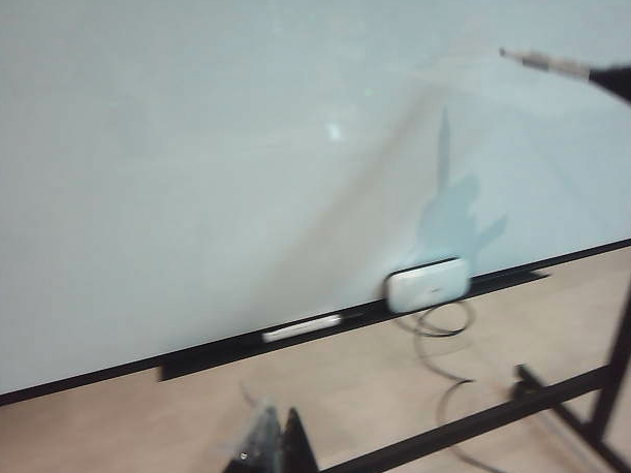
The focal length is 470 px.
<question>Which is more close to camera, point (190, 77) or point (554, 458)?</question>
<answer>Point (190, 77)</answer>
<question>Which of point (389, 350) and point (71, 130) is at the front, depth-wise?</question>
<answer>Point (71, 130)</answer>
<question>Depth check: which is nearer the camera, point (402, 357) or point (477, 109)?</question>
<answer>Point (477, 109)</answer>
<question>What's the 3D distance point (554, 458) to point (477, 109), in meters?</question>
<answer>Approximately 1.018 metres</answer>
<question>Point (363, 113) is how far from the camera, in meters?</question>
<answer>Approximately 0.551 metres</answer>
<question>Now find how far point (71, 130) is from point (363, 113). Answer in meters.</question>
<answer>Approximately 0.308 metres</answer>
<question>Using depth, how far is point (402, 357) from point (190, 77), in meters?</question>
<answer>Approximately 1.254 metres</answer>
